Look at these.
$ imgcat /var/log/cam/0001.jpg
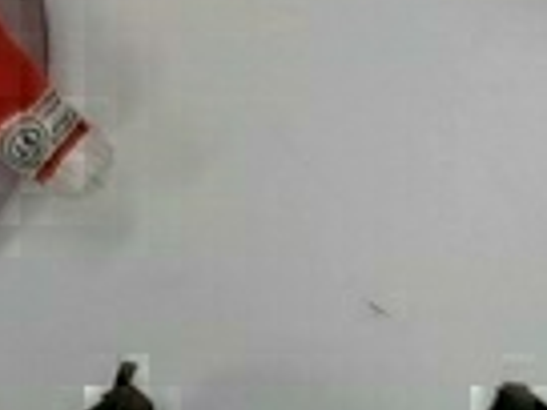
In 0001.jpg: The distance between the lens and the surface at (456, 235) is 57 centimetres.
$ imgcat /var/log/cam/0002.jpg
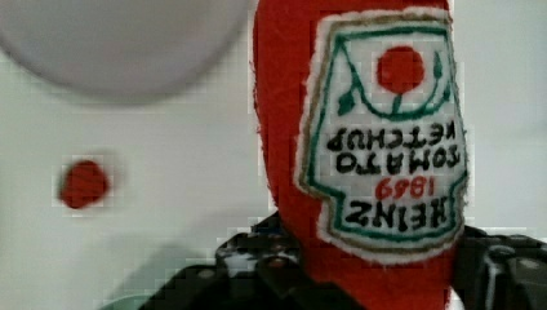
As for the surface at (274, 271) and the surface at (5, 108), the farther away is the surface at (5, 108).
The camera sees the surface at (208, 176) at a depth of 33 centimetres.
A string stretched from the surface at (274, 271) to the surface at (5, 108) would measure 32 centimetres.
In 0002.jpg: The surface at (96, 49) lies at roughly 33 centimetres from the camera.
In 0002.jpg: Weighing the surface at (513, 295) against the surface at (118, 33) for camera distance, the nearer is the surface at (513, 295).
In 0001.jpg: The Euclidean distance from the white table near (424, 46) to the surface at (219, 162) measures 11 centimetres.
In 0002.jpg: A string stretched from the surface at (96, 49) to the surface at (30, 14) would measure 6 centimetres.
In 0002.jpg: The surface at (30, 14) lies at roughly 32 centimetres from the camera.
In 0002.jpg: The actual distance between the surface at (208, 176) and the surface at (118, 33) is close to 14 centimetres.
